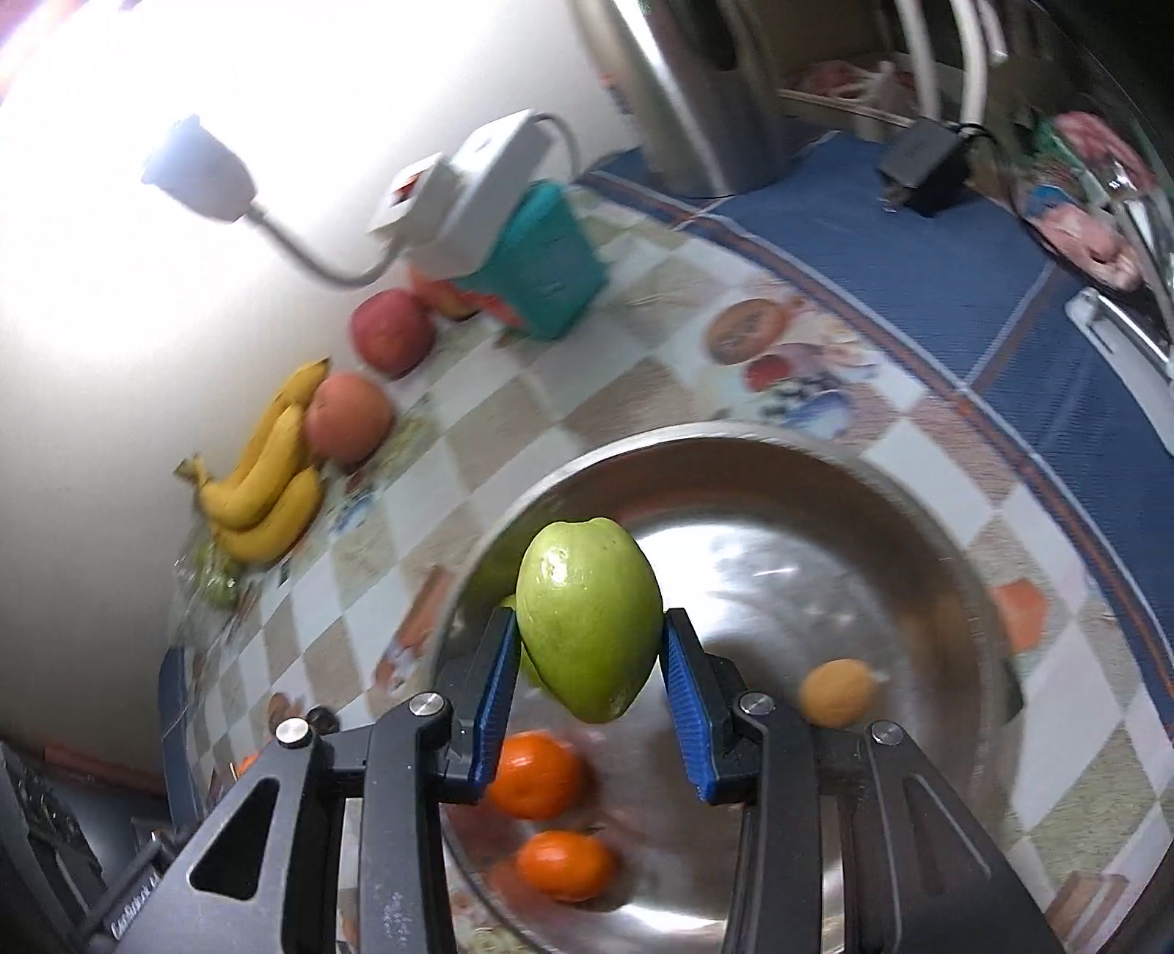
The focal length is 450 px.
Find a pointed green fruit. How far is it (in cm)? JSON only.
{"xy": [588, 616], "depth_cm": 10.1}
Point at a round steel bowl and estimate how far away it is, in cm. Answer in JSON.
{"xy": [918, 514], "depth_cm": 12.0}
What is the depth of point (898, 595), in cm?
13.3
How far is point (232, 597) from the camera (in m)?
0.372
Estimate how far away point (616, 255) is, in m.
0.288
